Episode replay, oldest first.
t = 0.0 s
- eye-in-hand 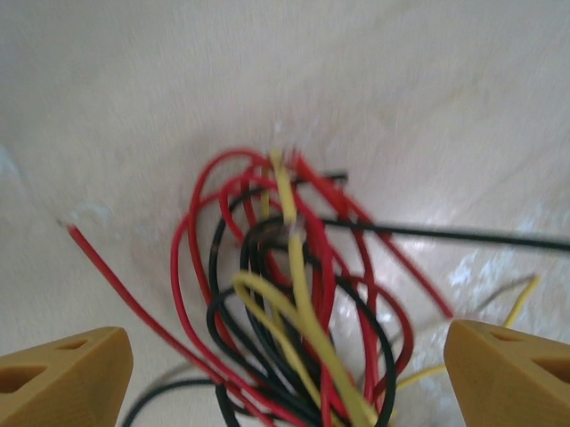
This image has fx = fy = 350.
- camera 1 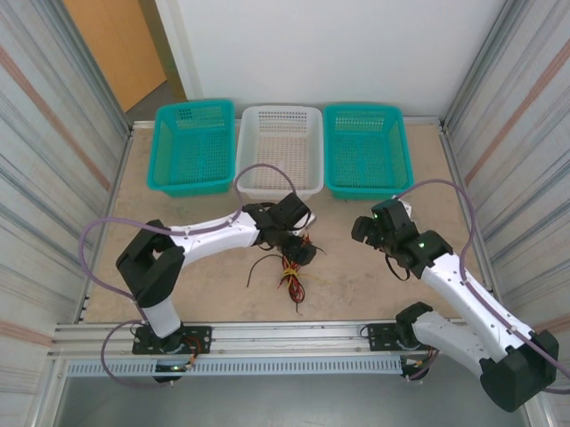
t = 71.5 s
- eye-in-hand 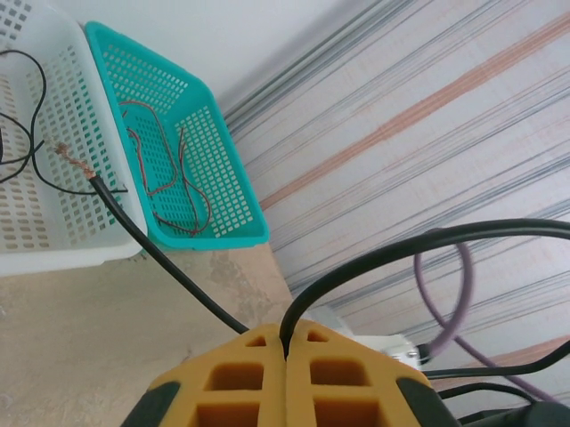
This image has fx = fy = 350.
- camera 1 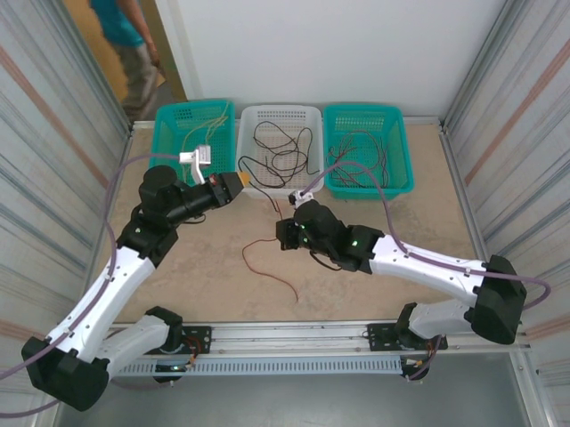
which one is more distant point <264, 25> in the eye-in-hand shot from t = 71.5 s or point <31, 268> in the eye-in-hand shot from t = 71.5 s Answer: Point <264, 25> in the eye-in-hand shot from t = 71.5 s.
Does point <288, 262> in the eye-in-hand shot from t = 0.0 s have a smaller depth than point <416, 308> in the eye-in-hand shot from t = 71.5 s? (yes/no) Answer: Yes.
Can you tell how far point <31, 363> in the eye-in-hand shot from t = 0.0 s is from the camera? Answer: 7.2 centimeters.
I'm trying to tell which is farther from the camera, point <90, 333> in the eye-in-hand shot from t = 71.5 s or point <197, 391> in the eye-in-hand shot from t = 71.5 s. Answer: Point <90, 333> in the eye-in-hand shot from t = 71.5 s.
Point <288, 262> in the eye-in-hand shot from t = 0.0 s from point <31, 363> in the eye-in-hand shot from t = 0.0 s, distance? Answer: 9.5 centimeters.
